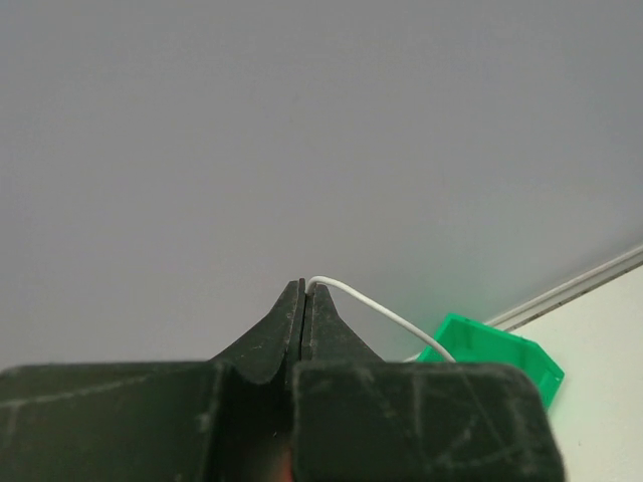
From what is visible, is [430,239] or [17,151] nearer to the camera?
[17,151]

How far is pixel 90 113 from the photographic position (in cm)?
36.1

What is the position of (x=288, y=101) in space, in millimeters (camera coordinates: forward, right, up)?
(409, -37, 151)

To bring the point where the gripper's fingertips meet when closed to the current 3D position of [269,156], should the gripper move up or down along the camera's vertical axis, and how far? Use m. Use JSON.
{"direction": "up", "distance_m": 0.116}

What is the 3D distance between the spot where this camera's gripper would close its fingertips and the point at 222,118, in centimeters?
30.4

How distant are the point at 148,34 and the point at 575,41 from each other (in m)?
0.48

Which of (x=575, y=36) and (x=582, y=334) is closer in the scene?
(x=575, y=36)

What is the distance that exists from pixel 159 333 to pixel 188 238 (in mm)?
151

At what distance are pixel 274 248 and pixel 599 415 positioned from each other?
50.8 cm

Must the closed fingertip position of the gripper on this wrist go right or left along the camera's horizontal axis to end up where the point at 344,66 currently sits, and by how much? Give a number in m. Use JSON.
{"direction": "right", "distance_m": 0.026}

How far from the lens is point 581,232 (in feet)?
2.20

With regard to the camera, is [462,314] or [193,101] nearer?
[193,101]

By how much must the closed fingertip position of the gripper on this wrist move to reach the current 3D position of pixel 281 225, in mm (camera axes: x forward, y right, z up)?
(336, -47, 42)

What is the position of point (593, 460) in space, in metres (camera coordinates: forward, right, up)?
(0.508, 0.351, -0.279)

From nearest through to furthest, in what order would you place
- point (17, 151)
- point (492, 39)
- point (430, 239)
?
1. point (17, 151)
2. point (492, 39)
3. point (430, 239)

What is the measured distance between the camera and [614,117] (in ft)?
1.82

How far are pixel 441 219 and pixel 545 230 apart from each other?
8.30 inches

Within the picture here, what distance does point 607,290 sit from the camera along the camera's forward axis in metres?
0.69

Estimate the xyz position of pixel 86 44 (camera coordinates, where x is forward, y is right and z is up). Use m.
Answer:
(0.331, -0.203, 0.172)

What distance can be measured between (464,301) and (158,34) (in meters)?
0.58

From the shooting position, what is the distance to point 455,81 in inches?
17.85

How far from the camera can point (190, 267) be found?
0.48 meters

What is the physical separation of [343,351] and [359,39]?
393 millimetres

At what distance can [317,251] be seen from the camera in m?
0.52

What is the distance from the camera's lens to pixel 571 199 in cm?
61.8

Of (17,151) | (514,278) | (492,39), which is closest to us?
(17,151)

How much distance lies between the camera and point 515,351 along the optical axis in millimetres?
599
